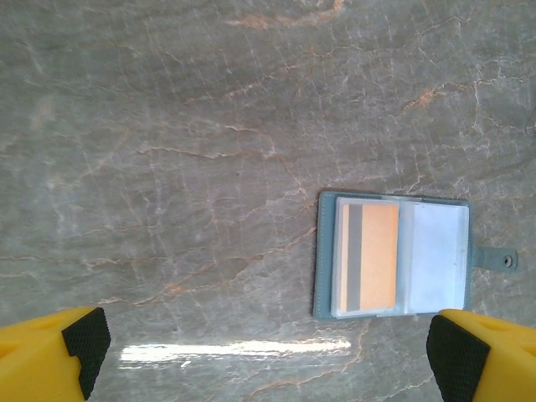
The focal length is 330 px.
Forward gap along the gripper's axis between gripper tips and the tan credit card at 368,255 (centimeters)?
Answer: 15.5
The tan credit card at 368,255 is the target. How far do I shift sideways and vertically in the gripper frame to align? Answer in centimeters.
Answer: 8.2 right and 8.5 down
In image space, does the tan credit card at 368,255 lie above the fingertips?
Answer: yes
